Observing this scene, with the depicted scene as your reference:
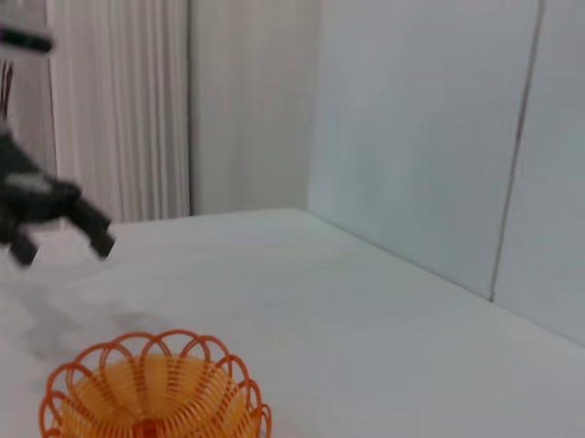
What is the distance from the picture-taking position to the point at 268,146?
4.229 ft

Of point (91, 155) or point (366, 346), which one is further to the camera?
point (91, 155)

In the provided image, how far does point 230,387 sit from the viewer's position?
36.2 centimetres

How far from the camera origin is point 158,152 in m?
1.736

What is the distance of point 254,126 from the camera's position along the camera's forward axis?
134.1 cm

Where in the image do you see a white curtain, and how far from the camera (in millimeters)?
(120, 101), 1635 millimeters

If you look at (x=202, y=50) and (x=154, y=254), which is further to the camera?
(x=202, y=50)

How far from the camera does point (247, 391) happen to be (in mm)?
351

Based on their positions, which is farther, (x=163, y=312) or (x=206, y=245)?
(x=206, y=245)

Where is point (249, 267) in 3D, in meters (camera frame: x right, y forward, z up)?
(-0.058, 0.664, -0.058)

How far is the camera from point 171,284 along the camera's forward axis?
0.607 meters

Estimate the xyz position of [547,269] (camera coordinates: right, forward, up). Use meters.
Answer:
(0.240, 0.539, -0.048)

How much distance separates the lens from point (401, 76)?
0.701 meters

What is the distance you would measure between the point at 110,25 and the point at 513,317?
4.559 ft

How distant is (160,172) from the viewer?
176.3cm

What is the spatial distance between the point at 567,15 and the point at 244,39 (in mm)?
962

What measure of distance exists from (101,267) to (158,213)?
3.898 ft

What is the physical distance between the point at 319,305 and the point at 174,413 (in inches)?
8.94
